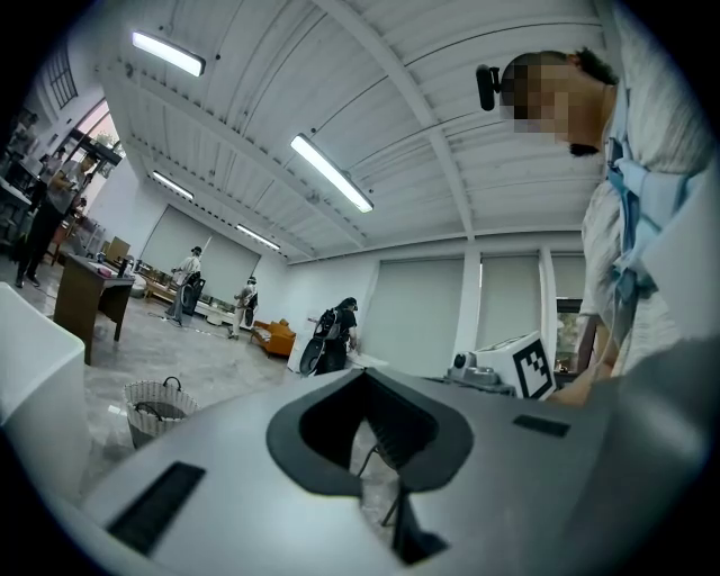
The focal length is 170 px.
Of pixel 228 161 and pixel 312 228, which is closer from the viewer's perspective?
pixel 228 161

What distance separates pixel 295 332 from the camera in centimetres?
415.5

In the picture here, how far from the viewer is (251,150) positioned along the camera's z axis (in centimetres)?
165.1

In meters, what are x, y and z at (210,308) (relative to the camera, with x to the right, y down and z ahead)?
(-4.444, 0.658, 4.050)

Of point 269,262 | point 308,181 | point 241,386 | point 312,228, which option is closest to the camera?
point 241,386

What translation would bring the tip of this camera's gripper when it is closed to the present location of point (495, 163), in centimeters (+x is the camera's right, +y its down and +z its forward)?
(136.8, -131.4, 112.0)

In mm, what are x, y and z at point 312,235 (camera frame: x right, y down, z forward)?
(-1177, -1236, 3925)

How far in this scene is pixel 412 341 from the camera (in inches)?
94.25

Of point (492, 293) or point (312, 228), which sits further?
point (312, 228)

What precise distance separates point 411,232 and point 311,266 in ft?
10.691

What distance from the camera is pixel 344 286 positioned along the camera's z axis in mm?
3644

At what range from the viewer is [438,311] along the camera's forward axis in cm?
234.4

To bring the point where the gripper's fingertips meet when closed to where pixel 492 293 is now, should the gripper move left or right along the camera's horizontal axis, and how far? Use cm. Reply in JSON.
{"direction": "right", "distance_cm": 173.8}

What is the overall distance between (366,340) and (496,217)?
2.764m

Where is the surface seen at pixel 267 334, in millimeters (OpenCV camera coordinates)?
(-2291, 1177, 3764)

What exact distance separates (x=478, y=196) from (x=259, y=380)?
386.4cm

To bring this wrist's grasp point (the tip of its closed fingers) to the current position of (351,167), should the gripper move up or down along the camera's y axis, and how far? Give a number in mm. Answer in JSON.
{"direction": "up", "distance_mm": 1354}

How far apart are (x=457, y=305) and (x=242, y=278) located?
610.8 cm

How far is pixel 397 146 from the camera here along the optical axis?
1265mm

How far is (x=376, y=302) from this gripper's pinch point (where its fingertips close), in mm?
3000

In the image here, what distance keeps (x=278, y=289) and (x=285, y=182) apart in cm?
426.6

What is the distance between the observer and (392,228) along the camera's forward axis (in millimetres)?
2879

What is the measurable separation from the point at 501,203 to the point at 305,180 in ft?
8.866

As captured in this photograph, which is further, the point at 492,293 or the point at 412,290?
the point at 412,290

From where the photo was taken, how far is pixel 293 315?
14.857 feet

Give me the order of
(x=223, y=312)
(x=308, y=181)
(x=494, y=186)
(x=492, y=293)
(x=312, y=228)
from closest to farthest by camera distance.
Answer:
(x=494, y=186)
(x=492, y=293)
(x=308, y=181)
(x=312, y=228)
(x=223, y=312)

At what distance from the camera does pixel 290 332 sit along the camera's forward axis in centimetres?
401.6
